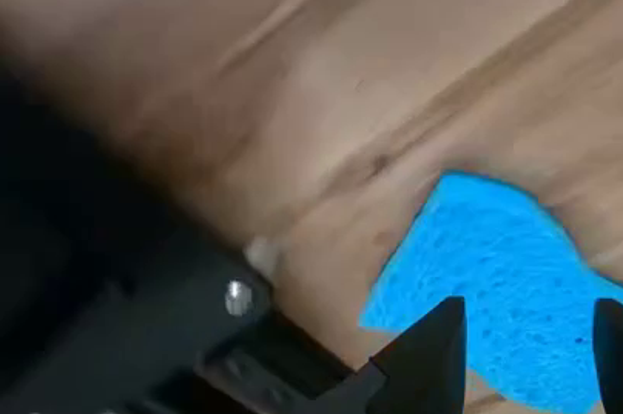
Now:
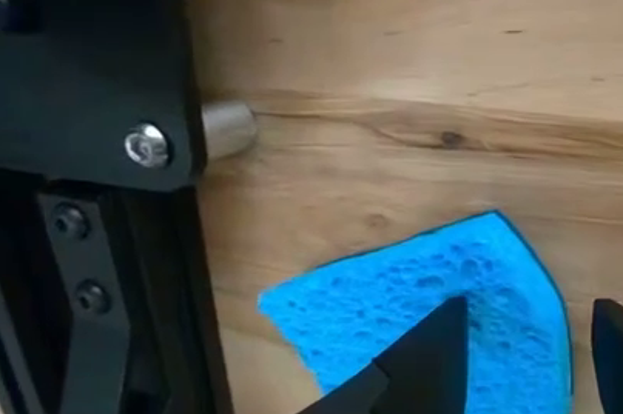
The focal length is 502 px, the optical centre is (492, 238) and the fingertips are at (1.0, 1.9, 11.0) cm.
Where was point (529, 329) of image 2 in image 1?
[514, 220]
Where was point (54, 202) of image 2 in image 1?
[215, 366]
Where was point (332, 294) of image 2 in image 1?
[396, 288]
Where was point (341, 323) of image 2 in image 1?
[414, 299]
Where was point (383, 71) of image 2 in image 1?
[315, 157]
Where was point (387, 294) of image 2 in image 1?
[425, 263]
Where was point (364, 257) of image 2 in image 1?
[395, 256]
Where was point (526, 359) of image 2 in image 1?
[525, 237]
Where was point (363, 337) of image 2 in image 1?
[433, 296]
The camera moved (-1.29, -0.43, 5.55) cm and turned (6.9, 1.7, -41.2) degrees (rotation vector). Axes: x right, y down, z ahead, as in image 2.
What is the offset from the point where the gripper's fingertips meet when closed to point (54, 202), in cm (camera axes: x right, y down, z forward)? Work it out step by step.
Match in image 1: (215, 366)
Lens distortion: small
With the camera's turn undone = (215, 366) rotated by (-6.9, -1.7, 41.2) degrees = (155, 200)
Parallax in x = 155 - 54 = 101 px
Pixels from centre = 155 - 492 = -337 px
Depth = (focal length · move right - pixels from centre · move ahead) / parallax = (502 · (-1.29) - (-337) · 5.55) / 101 = (-647.58 - (-1870.35)) / 101 = 1222.77 / 101 = 12.1 cm
Right of the camera = (x - centre x) · depth / focal length = (54 - 492) · 12.1 / 502 = -10.6 cm
Down from the camera = (y - centre y) · depth / focal length = (202 - 238) · 12.1 / 502 = -0.9 cm
From the fingertips = (right, down, depth) - fingertips = (-10.6, -0.9, 12.1) - (1.0, 1.9, 11.0) = (-11.6, -2.8, 1.1) cm
Would the fingertips close on that exact spot? no
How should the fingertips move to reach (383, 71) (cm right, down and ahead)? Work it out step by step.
Match in image 1: (315, 157)
Lens distortion: small
With the camera's turn undone = (315, 157) rotated by (-6.9, -1.7, 41.2) degrees = (379, 113)
Parallax in y = 113 - 71 = 42 px
Pixels from centre = 113 - 238 = -125 px
Depth = (focal length · move down - pixels from centre · move ahead) / parallax = (502 · (-0.43) - (-125) · 5.55) / 42 = (-215.86 - (-693.75)) / 42 = 477.89 / 42 = 11.4 cm
Right of the camera = (x - centre x) · depth / focal length = (383 - 492) · 11.4 / 502 = -2.5 cm
Down from the camera = (y - centre y) · depth / focal length = (71 - 238) · 11.4 / 502 = -3.8 cm
From the fingertips = (right, down, depth) - fingertips = (-2.5, -3.8, 11.4) - (1.0, 1.9, 11.0) = (-3.5, -5.7, 0.4) cm
Would the fingertips close on that exact spot? no
